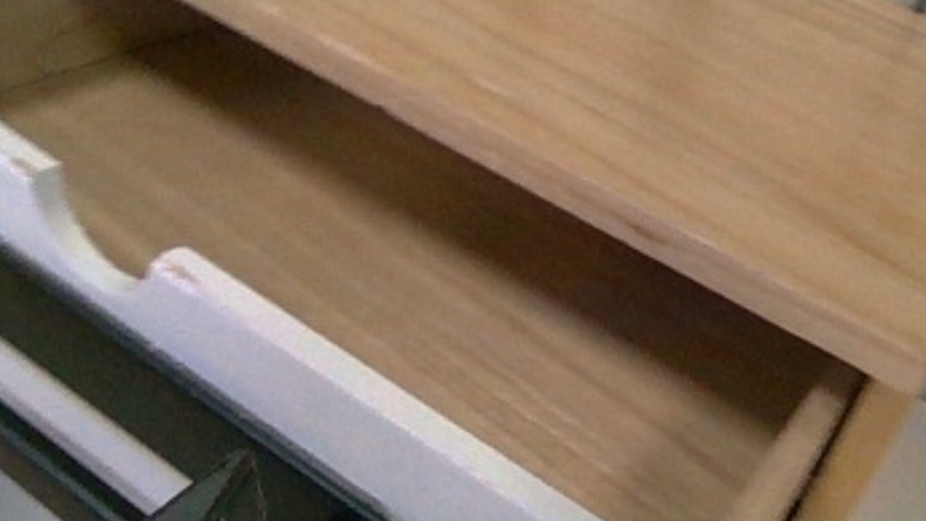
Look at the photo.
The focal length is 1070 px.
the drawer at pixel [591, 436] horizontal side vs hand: Left
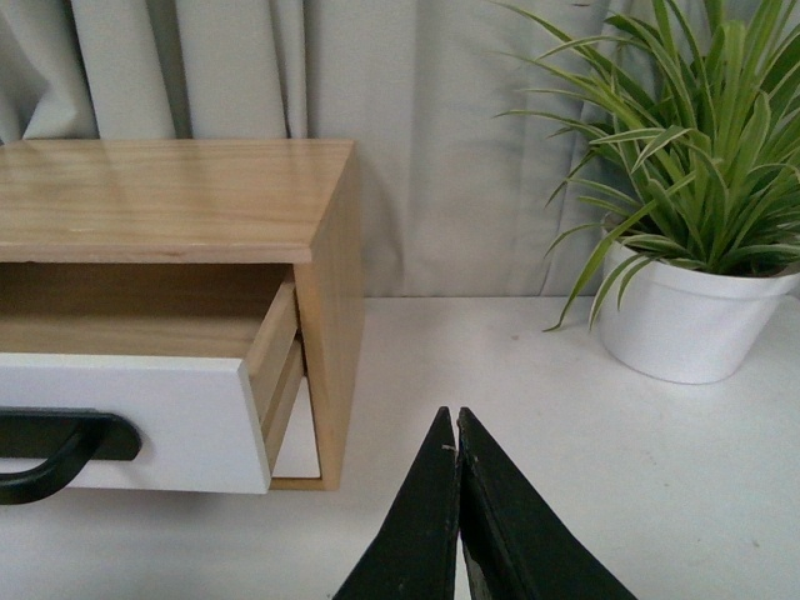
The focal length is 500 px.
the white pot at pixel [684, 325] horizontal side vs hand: Right
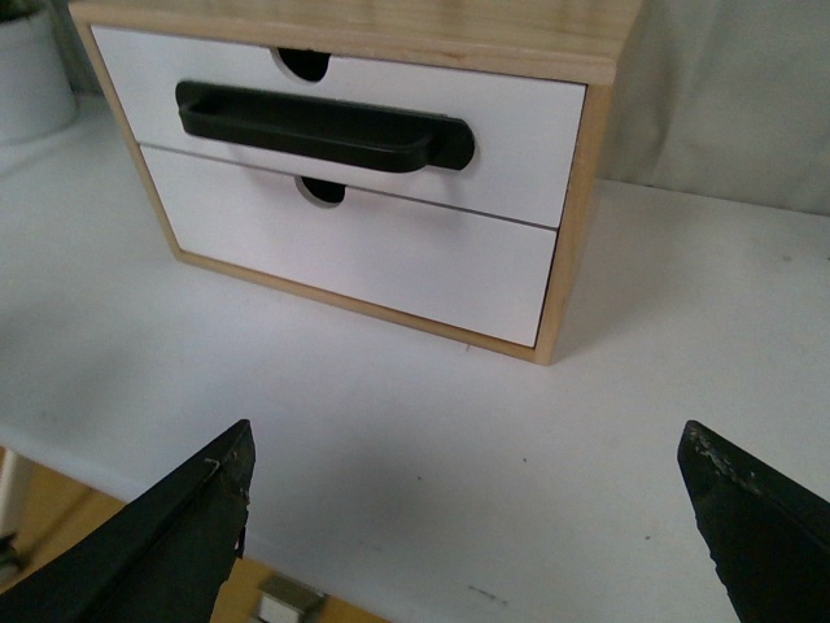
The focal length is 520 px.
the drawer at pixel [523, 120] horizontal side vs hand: Right
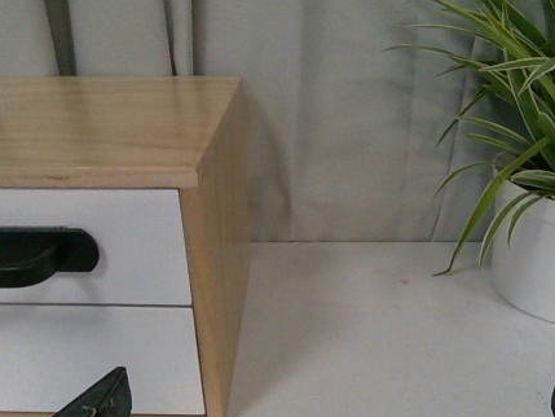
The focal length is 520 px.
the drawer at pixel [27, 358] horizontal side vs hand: Left
